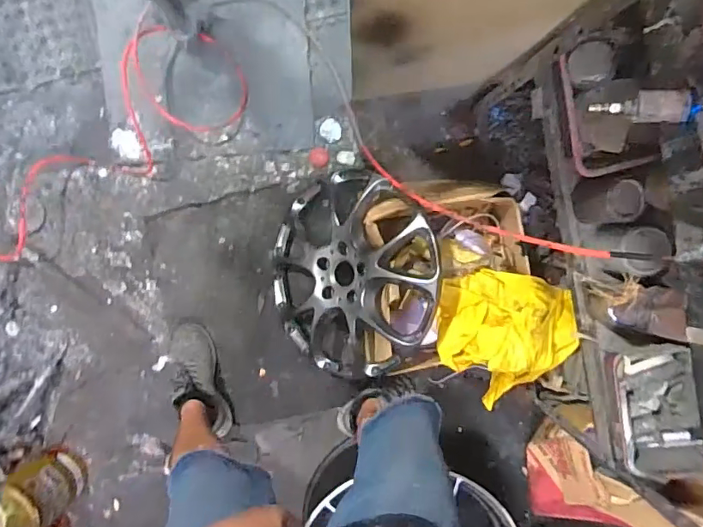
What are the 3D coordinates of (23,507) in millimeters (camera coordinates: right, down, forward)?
(-768, 573, 1182)

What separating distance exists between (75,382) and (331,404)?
2.247 ft

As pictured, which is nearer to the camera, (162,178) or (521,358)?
(521,358)

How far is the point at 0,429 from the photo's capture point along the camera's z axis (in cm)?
131.5

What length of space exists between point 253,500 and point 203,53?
1.02 m

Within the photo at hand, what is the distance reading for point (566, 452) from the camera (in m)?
1.30

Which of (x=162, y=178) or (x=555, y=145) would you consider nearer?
(x=555, y=145)

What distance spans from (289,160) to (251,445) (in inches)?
30.29

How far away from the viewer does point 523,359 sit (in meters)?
1.12

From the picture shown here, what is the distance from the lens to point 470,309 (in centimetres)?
116.4

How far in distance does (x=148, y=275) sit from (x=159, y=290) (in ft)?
0.16

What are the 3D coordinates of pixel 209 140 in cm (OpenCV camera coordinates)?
(-35.9, -31.2, 130.0)

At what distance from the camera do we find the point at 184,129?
1.28 m

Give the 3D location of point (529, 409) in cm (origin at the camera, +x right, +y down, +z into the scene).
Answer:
(48.3, 39.8, 136.4)

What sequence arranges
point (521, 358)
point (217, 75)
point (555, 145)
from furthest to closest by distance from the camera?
point (217, 75)
point (521, 358)
point (555, 145)

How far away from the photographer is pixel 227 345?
1350mm

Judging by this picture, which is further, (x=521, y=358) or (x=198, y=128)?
(x=198, y=128)

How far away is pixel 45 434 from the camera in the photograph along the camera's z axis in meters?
1.38

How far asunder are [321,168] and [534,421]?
88.6cm

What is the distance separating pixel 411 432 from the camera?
77.0cm

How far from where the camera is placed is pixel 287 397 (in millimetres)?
1378

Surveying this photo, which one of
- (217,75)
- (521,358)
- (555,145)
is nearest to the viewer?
(555,145)

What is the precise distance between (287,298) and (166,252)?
0.34 m
